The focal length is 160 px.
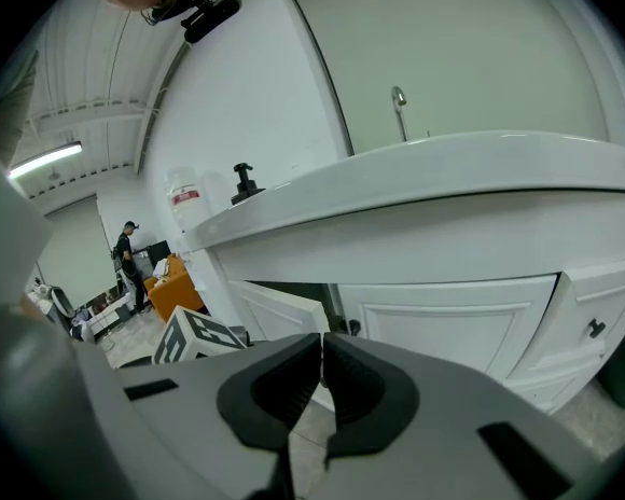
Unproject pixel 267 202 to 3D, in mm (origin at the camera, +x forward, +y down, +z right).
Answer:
(188, -57, -53)

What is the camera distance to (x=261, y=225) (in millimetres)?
205

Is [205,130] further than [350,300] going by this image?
Yes

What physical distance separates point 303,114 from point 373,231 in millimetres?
722

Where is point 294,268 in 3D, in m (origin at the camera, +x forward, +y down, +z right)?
(0.241, 0.028, -0.027)

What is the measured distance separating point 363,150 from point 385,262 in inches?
27.45

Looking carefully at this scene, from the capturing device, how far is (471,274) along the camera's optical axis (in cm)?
12.5

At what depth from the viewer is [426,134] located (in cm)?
51.2

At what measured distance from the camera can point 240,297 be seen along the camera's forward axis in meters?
0.357

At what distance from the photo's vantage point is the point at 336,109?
0.630m

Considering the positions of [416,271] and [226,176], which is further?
[226,176]

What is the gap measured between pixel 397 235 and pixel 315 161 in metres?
0.625

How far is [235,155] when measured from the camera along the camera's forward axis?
2.859ft

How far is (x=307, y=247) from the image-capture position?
215mm

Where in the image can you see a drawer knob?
(595, 328)

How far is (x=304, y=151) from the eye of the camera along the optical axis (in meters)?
0.658

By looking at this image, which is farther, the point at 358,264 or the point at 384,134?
the point at 384,134

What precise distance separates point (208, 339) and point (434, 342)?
268 mm

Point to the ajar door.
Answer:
(286, 309)
